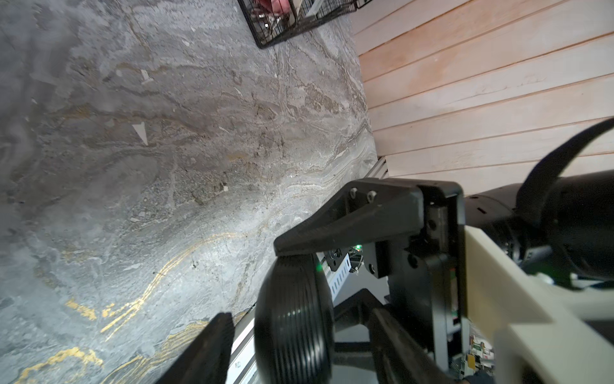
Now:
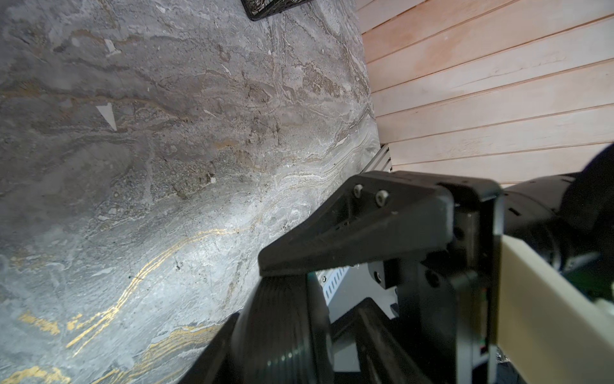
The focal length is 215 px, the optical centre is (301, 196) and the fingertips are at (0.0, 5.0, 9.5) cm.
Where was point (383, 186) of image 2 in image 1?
[372, 187]
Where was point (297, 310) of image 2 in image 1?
[307, 279]
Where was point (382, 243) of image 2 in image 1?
[371, 229]
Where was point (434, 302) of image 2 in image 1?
[415, 281]
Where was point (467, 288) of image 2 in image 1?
[438, 266]
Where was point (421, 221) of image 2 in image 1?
[399, 211]
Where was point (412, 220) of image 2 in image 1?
[393, 210]
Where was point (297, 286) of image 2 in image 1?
[305, 262]
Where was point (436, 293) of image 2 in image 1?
[416, 273]
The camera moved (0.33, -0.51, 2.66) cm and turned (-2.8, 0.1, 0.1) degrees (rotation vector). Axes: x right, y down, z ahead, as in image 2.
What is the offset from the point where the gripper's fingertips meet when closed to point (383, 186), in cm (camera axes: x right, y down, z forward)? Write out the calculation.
Match in image 1: (372, 187)
Lens distortion: small
With the camera's turn undone = (372, 187) rotated by (2.8, -0.1, -0.1) degrees = (372, 176)
Parallax in x = 372 - 383 = -11 px
Pixels from centre = 372 - 301 = 71 px
Depth = (focal length · move right - pixels from centre · move ahead) / parallax = (215 · 0.33 - 71 · 2.66) / (-11) = (70.95 - 188.86) / (-11) = -117.91 / (-11) = 10.7 cm
Right of the camera = (x - centre x) · depth / focal length = (383 - 301) · 10.7 / 215 = 4.1 cm
Down from the camera = (y - centre y) · depth / focal length = (186 - 196) · 10.7 / 215 = -0.5 cm
Offset = (right, down, depth) - fingertips = (4.1, -0.5, 10.7) - (0.0, 5.0, 9.5) = (4.1, -5.5, 1.2) cm
Would closing now pinch that exact spot? no
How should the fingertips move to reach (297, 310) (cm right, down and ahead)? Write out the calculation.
Match in image 1: (307, 279)
Lens distortion: small
With the camera's turn undone = (307, 279) rotated by (2.8, -0.1, -0.1) degrees = (307, 267)
Parallax in y = 267 - 310 = -43 px
Pixels from centre = 267 - 196 = 71 px
Depth = (focal length · move down - pixels from centre · move ahead) / parallax = (215 · (-0.51) - 71 · 2.66) / (-43) = (-109.65 - 188.86) / (-43) = -298.51 / (-43) = 6.9 cm
Right of the camera ≈ -0.1 cm
Down from the camera ≈ 3.5 cm
Offset = (right, down, depth) - fingertips = (-0.1, 3.5, 6.9) - (0.0, 5.0, 9.5) = (-0.1, -1.5, -2.6) cm
Would closing now pinch that exact spot? no
